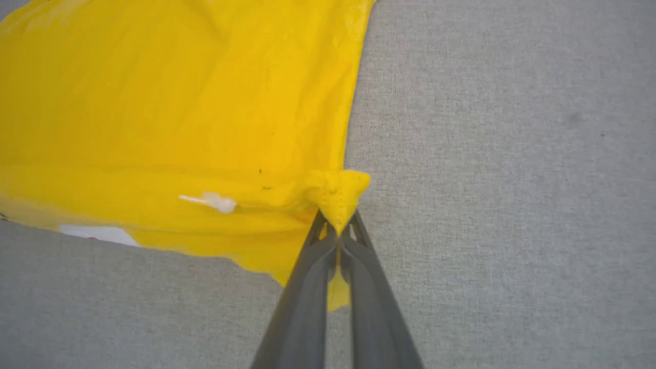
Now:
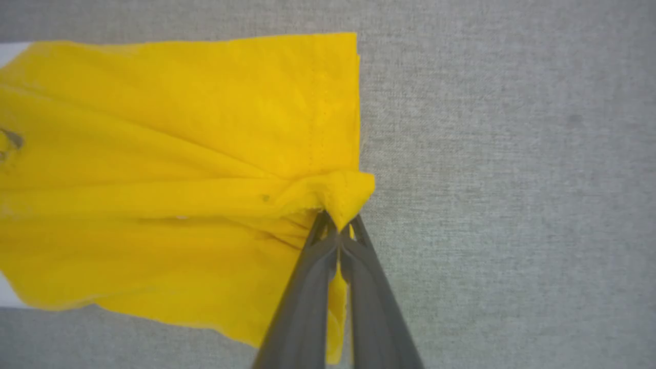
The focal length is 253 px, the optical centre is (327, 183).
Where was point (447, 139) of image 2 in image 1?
[427, 223]
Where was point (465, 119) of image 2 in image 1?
[439, 209]
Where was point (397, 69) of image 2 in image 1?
[392, 177]
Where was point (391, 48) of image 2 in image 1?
[388, 164]
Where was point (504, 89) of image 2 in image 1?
[466, 190]
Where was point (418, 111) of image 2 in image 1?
[406, 204]
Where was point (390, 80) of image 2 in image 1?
[387, 184]
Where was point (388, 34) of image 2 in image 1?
[386, 155]
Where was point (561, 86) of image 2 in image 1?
[509, 187]
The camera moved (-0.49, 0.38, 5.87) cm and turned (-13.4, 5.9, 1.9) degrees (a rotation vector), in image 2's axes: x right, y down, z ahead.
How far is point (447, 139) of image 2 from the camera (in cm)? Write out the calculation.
In image 1: (427, 223)
Lens distortion: small
With the camera's turn undone = (427, 223) rotated by (13.4, -5.9, -1.9) degrees = (397, 160)
Parallax in x = 397 - 447 = -50 px
Pixels from centre = 397 - 327 = 70 px
Depth = (focal length * move right - pixels from centre * move ahead) / parallax = (253 * (-0.49) - 70 * 5.87) / (-50) = (-123.97 - 410.9) / (-50) = -534.87 / (-50) = 10.7 cm
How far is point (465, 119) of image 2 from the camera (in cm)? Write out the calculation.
In image 1: (439, 209)
Lens distortion: small
With the camera's turn undone = (439, 209) rotated by (13.4, -5.9, -1.9) degrees = (409, 146)
Parallax in x = 409 - 465 = -56 px
Pixels from centre = 409 - 327 = 82 px
Depth = (focal length * move right - pixels from centre * move ahead) / parallax = (253 * (-0.49) - 82 * 5.87) / (-56) = (-123.97 - 481.34) / (-56) = -605.31 / (-56) = 10.8 cm
